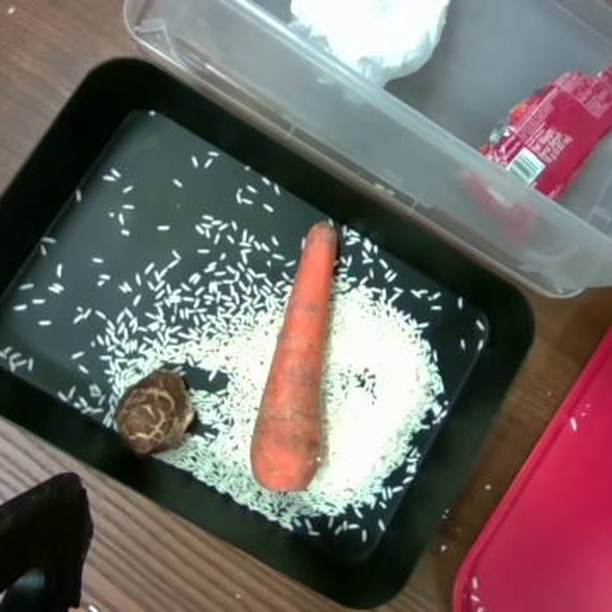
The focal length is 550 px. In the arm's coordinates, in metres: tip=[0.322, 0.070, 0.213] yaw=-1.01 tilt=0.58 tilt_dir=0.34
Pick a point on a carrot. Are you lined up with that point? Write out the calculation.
Carrot: at (286, 442)
Where the gripper would land: (305, 414)
Gap right in the picture ~ -0.010 m
Gap up in the picture ~ -0.014 m
Picture right, in the arm's axes = (cos(yaw), sin(yaw)) = (cos(-1.01), sin(-1.01)) = (0.532, -0.847)
Picture up, in the arm's axes = (-sin(yaw), cos(yaw)) = (0.847, 0.532)
Move = gap right * picture right + gap up * picture up = -0.010 * (0.532, -0.847) + (-0.014) * (0.847, 0.532) = (-0.017, 0.001) m
Target = tip + move = (0.322, 0.070) + (-0.017, 0.001) = (0.305, 0.071) m
Length of the move = sqrt((-0.017)**2 + 0.001**2) = 0.017 m
Lined up (within 0.02 m)? 0.017 < 0.02, so yes
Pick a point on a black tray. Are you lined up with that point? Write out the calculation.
Black tray: at (113, 130)
Where the gripper would land: (305, 414)
Gap right in the picture ~ -0.111 m
Gap up in the picture ~ 0.156 m
Picture right, in the arm's axes = (cos(yaw), sin(yaw)) = (cos(-1.01), sin(-1.01)) = (0.532, -0.847)
Picture up, in the arm's axes = (-sin(yaw), cos(yaw)) = (0.847, 0.532)
Move = gap right * picture right + gap up * picture up = -0.111 * (0.532, -0.847) + 0.156 * (0.847, 0.532) = (0.073, 0.177) m
Target = tip + move = (0.322, 0.070) + (0.073, 0.177) = (0.395, 0.247) m
Length of the move = sqrt(0.073**2 + 0.177**2) = 0.191 m
Lined up (within 0.02 m)? 0.191 >= 0.02, so no
